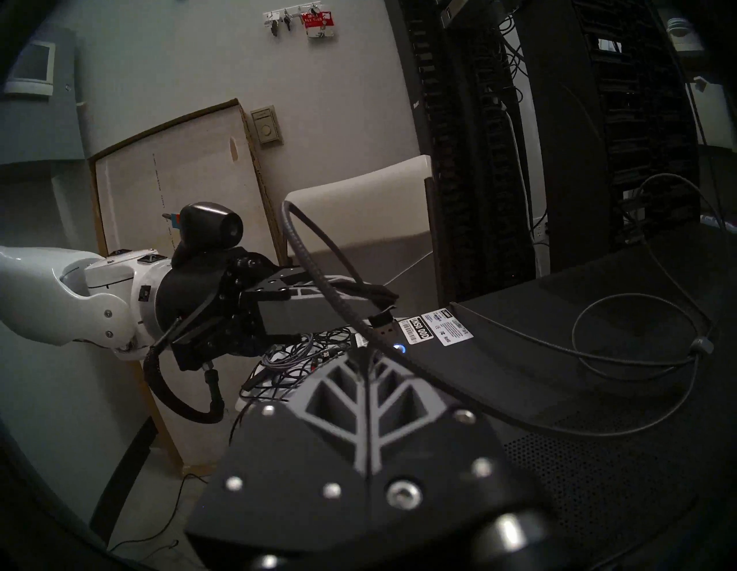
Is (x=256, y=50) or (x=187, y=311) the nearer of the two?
(x=187, y=311)

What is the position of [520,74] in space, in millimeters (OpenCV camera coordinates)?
(577, -758, 902)

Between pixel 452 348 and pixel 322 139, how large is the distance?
961 mm

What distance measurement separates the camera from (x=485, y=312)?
0.294 meters

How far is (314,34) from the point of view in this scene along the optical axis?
0.863 meters

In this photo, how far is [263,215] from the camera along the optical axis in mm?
904

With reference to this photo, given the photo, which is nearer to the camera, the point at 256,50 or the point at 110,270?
the point at 110,270

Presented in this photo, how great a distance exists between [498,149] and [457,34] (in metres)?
0.415

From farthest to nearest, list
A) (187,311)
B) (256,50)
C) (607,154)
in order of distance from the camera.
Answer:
(256,50)
(607,154)
(187,311)

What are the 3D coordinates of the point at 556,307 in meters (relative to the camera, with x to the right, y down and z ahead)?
(0.195, 0.029, 0.266)

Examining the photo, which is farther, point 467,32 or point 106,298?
point 467,32

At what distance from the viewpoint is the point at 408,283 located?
45.55 inches

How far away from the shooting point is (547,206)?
46.2cm

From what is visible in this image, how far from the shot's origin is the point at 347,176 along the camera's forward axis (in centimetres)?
103.1

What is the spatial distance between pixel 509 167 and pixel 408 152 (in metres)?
0.376

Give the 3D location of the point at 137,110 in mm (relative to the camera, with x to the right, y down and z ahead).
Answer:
(-852, -632, 863)

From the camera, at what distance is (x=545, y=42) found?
1.107ft

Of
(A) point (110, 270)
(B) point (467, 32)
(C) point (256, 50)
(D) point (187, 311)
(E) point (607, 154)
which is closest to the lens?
(D) point (187, 311)

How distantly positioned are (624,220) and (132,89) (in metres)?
1.496

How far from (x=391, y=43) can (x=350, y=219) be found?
709 millimetres

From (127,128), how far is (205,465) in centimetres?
133.1

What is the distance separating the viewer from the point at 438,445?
0.205 ft

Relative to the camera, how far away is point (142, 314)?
0.203 metres
